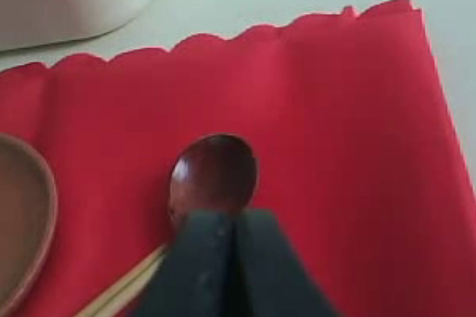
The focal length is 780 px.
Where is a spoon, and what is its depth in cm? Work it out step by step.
Position in the image: (215, 172)
Endpoints: (169, 186), (256, 166)
Apparent size = sqrt((256 - 169)^2 + (186 - 166)^2) = 89 px
Real size ≈ 4.0 cm
Distance = focal length * real size / apparent size = 780 * 4.0 / 89 = 35.1 cm
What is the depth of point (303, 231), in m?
0.33
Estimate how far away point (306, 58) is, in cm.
41.3
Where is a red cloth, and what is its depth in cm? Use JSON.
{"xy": [335, 97], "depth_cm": 38.3}
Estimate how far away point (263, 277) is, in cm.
9.4
